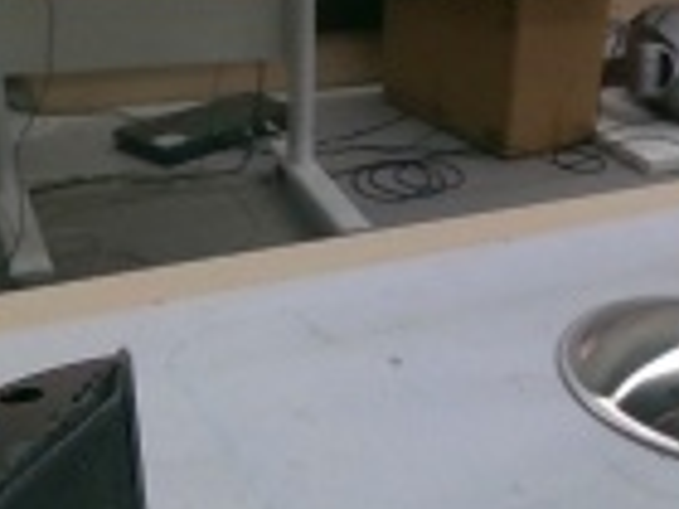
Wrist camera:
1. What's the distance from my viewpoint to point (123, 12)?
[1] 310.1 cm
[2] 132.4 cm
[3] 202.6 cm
[3]
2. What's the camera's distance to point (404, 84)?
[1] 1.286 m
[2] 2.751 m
[2]
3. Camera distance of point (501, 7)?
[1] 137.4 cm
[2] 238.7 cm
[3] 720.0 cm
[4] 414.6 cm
[2]
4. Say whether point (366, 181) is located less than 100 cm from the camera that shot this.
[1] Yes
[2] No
[2]
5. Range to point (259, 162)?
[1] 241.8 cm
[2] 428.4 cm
[1]
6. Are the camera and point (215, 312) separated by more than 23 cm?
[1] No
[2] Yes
[2]
